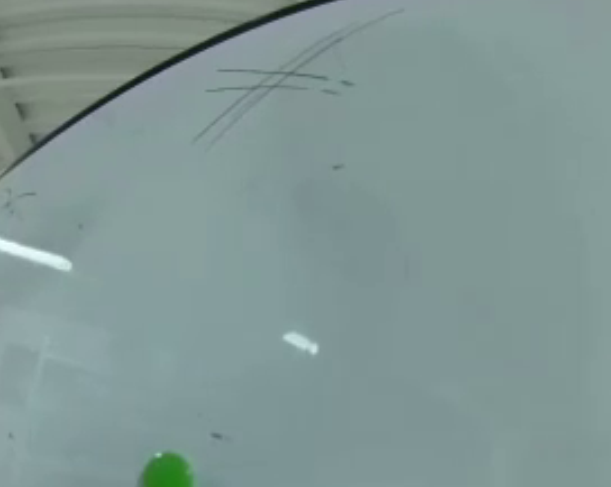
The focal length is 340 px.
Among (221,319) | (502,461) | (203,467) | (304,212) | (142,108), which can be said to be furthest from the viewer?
(142,108)

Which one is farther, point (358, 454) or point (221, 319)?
point (221, 319)

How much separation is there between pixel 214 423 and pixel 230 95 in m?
0.289

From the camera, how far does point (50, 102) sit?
1.653 m

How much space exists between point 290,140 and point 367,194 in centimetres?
7.9

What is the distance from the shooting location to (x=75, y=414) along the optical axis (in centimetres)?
17.0

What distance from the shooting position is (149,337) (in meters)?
0.189

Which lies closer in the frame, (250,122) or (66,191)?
(250,122)

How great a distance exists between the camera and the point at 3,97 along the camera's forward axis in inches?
57.17

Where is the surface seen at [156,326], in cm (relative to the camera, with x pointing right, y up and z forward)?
(-9.2, -4.8, 19.3)

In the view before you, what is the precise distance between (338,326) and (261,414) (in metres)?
0.056

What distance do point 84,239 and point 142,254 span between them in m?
0.093

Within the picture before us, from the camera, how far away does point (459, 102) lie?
0.234 m

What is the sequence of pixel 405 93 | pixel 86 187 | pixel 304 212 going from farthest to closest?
pixel 86 187, pixel 405 93, pixel 304 212

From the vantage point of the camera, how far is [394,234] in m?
0.186

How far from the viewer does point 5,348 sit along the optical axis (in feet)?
0.759

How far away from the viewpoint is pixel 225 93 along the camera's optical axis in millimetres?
328

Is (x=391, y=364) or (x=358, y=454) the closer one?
(x=358, y=454)

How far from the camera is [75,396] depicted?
0.584 feet

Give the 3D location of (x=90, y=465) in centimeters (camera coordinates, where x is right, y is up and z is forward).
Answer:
(-12.5, -12.9, 14.5)

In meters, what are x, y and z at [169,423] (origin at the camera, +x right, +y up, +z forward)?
(-0.070, -0.094, 0.152)

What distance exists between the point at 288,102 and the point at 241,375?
219 mm

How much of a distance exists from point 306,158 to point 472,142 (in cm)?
10.2
